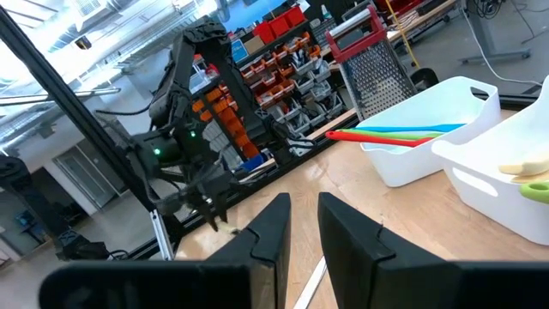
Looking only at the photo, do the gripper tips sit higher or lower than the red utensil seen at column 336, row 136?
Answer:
lower
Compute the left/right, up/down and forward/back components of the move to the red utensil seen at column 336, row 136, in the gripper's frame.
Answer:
9.3 centimetres to the right, 7.8 centimetres down, 36.2 centimetres forward
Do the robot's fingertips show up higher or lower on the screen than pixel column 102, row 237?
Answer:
higher
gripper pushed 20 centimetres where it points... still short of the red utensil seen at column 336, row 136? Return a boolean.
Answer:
true
